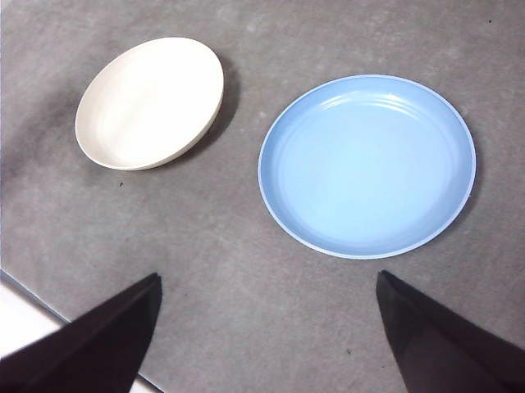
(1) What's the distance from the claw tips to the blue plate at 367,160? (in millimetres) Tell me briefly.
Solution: 277 mm away.
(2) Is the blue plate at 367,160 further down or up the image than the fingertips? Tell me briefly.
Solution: In the image, the blue plate at 367,160 appears further up.
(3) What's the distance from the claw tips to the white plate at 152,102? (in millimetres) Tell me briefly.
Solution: 413 mm away.
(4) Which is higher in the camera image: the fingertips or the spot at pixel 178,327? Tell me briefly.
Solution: The fingertips are higher in the camera image.
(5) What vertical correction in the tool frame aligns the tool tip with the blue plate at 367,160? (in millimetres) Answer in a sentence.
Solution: Shift 30 mm down.
